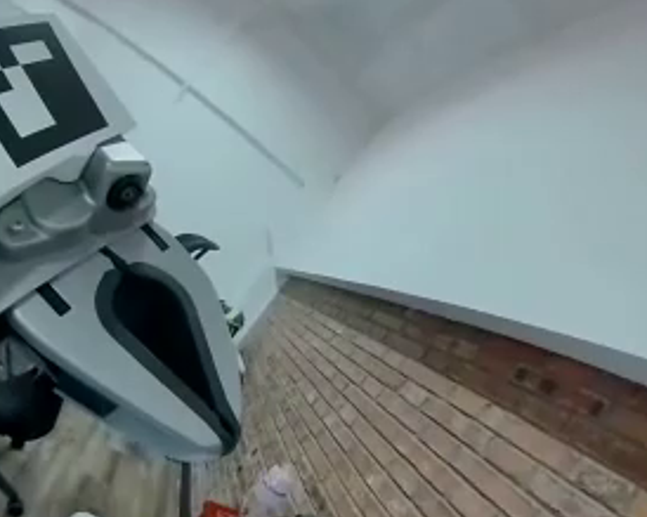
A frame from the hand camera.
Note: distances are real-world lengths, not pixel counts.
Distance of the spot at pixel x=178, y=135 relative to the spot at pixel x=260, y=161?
approx 0.68m

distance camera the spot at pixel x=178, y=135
The depth is 2.69m.

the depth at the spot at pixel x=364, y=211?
Approximately 1.96m.

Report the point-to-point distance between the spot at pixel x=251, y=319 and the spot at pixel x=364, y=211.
Somewhere around 1.38m.

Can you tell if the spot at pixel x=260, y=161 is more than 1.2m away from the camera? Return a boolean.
true

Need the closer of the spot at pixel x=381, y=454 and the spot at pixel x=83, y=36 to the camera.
The spot at pixel x=381, y=454 is nearer.

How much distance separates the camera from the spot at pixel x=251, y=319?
Around 2.81m.

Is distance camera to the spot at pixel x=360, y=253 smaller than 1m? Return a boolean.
false

